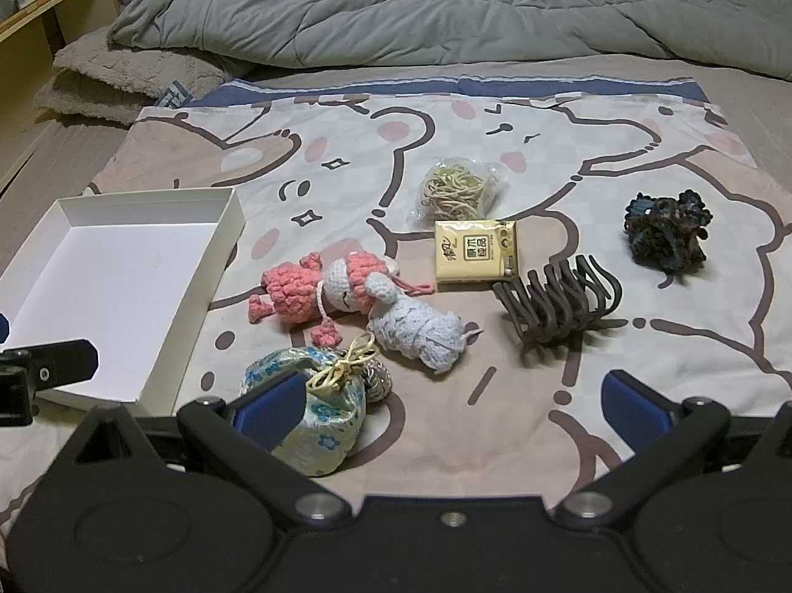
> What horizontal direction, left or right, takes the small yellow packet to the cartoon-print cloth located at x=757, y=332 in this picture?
right
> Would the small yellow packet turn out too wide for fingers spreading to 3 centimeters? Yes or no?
yes
